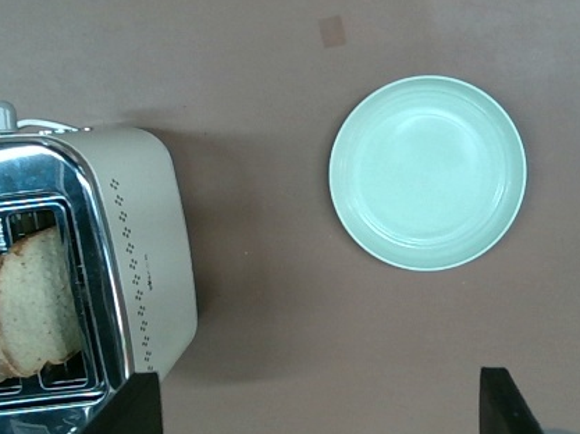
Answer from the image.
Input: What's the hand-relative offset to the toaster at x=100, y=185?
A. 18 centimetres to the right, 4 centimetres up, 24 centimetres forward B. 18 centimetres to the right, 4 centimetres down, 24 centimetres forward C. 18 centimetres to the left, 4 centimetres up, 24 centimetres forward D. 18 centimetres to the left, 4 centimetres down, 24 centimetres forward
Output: C.
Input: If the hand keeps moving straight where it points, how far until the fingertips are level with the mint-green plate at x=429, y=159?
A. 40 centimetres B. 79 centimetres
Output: A.
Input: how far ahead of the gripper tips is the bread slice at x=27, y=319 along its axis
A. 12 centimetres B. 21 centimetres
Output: B.
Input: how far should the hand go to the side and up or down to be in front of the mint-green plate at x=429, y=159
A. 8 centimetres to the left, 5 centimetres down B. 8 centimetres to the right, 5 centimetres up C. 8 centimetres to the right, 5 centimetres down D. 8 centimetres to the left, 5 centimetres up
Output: B.
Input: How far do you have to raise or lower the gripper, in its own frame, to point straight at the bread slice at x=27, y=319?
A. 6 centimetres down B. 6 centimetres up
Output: A.
